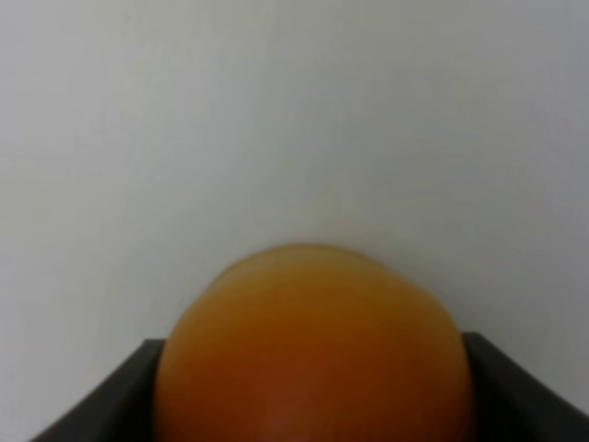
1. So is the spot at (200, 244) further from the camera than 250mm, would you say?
No
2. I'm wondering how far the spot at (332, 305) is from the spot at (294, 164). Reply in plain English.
My estimate is 40mm.
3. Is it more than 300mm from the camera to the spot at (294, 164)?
No
